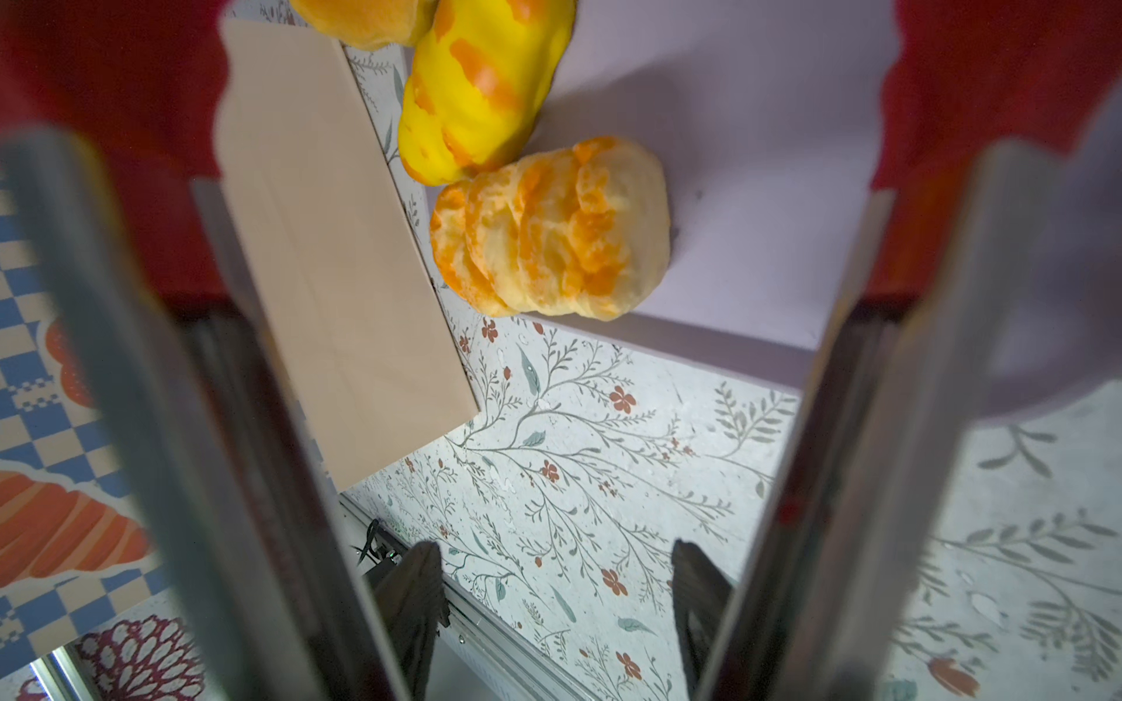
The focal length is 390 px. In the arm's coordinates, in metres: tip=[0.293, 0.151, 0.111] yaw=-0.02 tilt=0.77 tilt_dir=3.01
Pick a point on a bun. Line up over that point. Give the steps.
Bun: at (551, 235)
Spot straight below the gripper: (719, 401)
Error right in the picture ≈ -0.046 m
Error up in the picture ≈ 0.063 m
Picture right, in the arm's axes = (cos(yaw), sin(yaw)) = (cos(-0.02), sin(-0.02)) = (1.000, -0.020)
Picture up, in the arm's axes = (-sin(yaw), cos(yaw)) = (0.020, 1.000)
Move = error right * picture right + error up * picture up = -0.046 * (1.000, -0.020) + 0.063 * (0.020, 1.000) = (-0.045, 0.064) m
New position = tip + move = (0.293, 0.151) + (-0.045, 0.064) = (0.248, 0.215) m
Length of the move = sqrt((-0.045)^2 + 0.064^2) = 0.078 m
Lined up before moving (within 0.02 m)? 0.078 >= 0.02, so no
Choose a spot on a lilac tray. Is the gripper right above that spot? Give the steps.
Lilac tray: at (742, 86)
Spot straight below the gripper: (719, 401)
Error right in the picture ≈ -0.007 m, ignoring height (the point only appears right of the landing spot because of the viewpoint)
Error up in the picture ≈ 0.106 m
Picture right, in the arm's axes = (cos(yaw), sin(yaw)) = (cos(-0.02), sin(-0.02)) = (1.000, -0.020)
Picture up, in the arm's axes = (-sin(yaw), cos(yaw)) = (0.020, 1.000)
Move = error right * picture right + error up * picture up = -0.007 * (1.000, -0.020) + 0.106 * (0.020, 1.000) = (-0.005, 0.106) m
New position = tip + move = (0.293, 0.151) + (-0.005, 0.106) = (0.288, 0.257) m
Length of the move = sqrt((-0.005)^2 + 0.106^2) = 0.106 m
Lined up (within 0.02 m)? 0.106 >= 0.02, so no
